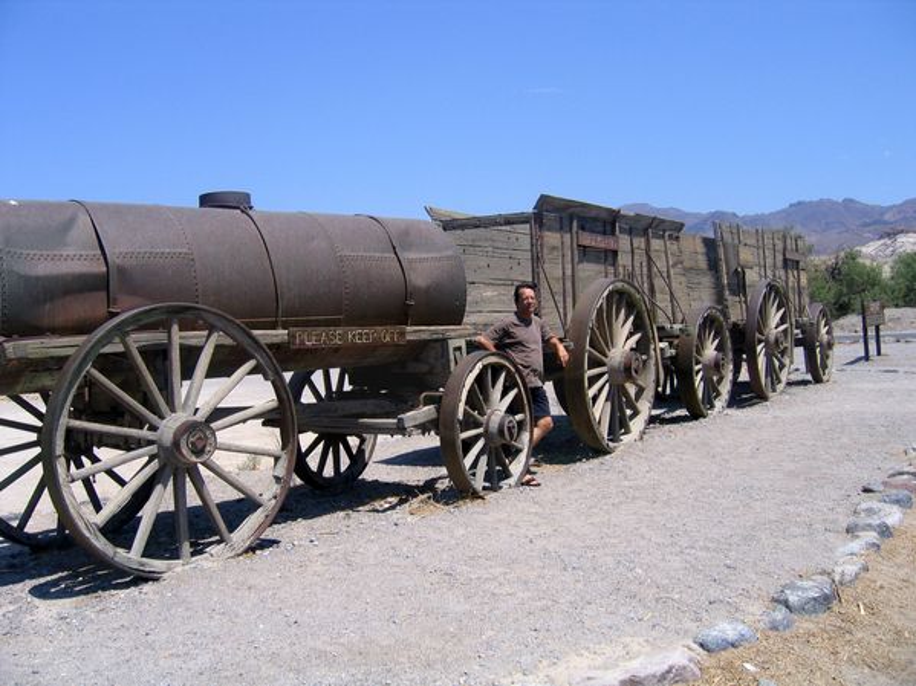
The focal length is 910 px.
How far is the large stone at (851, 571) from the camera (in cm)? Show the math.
Edges: (832, 569), (867, 569)
Actual span: about 18.1 cm
Span in pixels = 867 - 832 = 35 px
Depth = focal length * actual span / span in pixels = 910 * 18.1 / 35 = 470.6 cm
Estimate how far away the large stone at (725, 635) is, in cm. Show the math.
Edges: (696, 643), (752, 629)
Actual span: about 24.0 cm
Span in pixels = sqrt((752 - 696)^2 + (643 - 629)^2) = 58 px
Depth = focal length * actual span / span in pixels = 910 * 24.0 / 58 = 376.6 cm
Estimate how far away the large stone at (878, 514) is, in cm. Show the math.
Edges: (855, 508), (902, 517)
Actual span: about 31.0 cm
Span in pixels = sqrt((902 - 855)^2 + (517 - 508)^2) = 48 px
Depth = focal length * actual span / span in pixels = 910 * 31.0 / 48 = 587.7 cm
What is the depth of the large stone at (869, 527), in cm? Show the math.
Edges: (847, 525), (893, 530)
Actual span: about 27.7 cm
Span in pixels = sqrt((893 - 847)^2 + (530 - 525)^2) = 46 px
Depth = focal length * actual span / span in pixels = 910 * 27.7 / 46 = 548.0 cm
